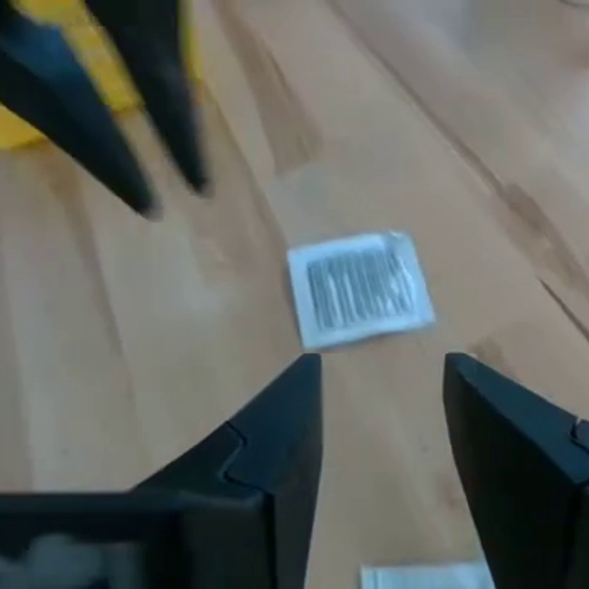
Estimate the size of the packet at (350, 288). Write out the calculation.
True span ≈ 5.7 cm
Edge pixels: (294, 301), (422, 274)
Span in the image = sqrt((422 - 294)^2 + (301 - 274)^2) = 131 px
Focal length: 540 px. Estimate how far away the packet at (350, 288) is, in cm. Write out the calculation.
Distance = focal length * true span / span in the image = 540 * 5.7 / 131 = 23.5 cm
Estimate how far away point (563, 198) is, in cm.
24.5
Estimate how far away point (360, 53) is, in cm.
31.7
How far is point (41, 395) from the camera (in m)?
0.227
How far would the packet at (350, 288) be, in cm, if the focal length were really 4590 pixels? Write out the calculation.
Distance = focal length * true span / span in the image = 4590 * 5.7 / 131 = 199.7 cm
